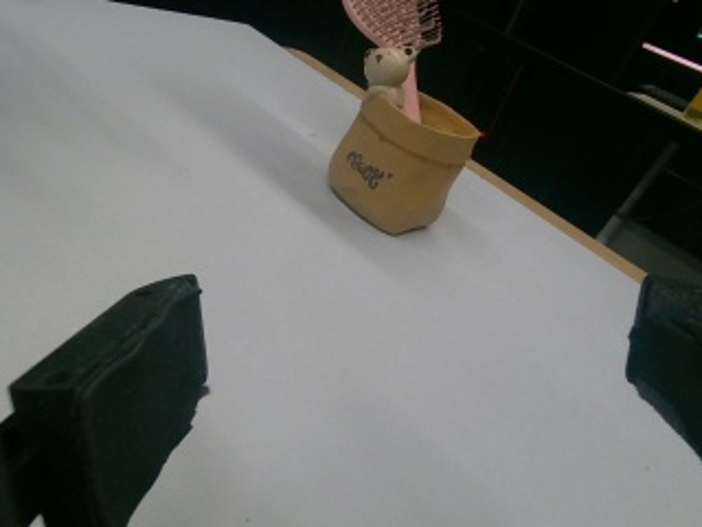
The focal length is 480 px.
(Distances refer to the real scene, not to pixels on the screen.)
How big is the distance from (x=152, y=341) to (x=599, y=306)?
0.34 meters

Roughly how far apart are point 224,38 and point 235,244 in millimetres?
406

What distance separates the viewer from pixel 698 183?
1425 millimetres

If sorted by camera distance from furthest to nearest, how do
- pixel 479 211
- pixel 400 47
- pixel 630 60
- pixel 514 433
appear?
pixel 630 60, pixel 479 211, pixel 400 47, pixel 514 433

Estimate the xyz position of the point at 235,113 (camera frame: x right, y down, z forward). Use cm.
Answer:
(-9.4, -12.4, 39.7)

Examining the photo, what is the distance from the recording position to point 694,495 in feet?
0.70

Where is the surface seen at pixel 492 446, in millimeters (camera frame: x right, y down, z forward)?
(61, 78, 200)

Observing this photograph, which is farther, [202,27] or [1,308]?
[202,27]

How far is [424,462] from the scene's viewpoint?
18.3 centimetres

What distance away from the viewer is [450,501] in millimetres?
173

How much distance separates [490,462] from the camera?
0.19 meters

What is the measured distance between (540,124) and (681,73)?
0.47m

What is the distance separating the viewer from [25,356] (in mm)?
168

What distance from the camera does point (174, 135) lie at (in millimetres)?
331

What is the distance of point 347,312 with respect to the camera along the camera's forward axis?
0.24 m

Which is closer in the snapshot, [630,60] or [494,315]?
[494,315]

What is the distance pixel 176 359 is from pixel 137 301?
11mm

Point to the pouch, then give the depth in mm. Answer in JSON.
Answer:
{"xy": [398, 165], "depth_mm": 291}
